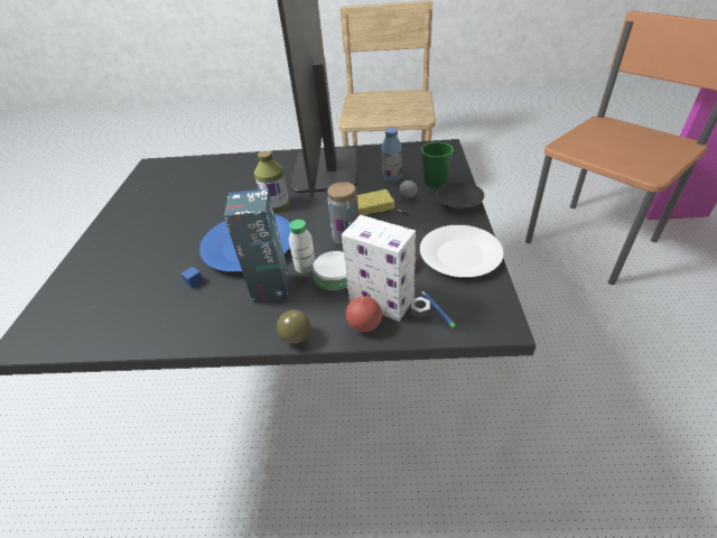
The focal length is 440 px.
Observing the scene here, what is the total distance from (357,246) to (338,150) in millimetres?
626

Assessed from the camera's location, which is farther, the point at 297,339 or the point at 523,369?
the point at 523,369

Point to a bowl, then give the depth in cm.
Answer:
[459,195], 104.4 cm

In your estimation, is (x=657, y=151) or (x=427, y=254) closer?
(x=427, y=254)

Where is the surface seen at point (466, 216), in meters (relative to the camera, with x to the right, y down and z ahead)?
(0.244, -0.118, 0.985)

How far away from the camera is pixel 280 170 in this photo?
1002mm

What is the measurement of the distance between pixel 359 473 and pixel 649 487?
0.791 m

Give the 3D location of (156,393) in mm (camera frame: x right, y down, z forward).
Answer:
(-702, 434, 1513)

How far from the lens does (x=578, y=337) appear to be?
1565 millimetres

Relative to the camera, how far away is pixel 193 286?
2.844 ft

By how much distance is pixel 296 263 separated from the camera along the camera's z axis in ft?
2.858

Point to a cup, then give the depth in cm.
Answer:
(436, 164), 103.1 cm

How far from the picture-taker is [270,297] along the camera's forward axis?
0.821 meters

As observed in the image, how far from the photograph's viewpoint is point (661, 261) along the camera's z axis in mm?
1825

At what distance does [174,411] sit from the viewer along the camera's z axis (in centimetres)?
145.6

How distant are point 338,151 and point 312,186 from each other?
390 mm

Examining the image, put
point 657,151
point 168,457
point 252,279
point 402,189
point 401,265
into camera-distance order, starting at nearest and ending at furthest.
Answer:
point 401,265 < point 252,279 < point 402,189 < point 168,457 < point 657,151

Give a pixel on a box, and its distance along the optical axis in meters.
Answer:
(258, 244), 0.737 meters

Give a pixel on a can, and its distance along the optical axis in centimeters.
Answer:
(331, 271), 82.6 centimeters

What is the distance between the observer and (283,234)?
0.963m

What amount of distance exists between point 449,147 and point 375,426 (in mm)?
864
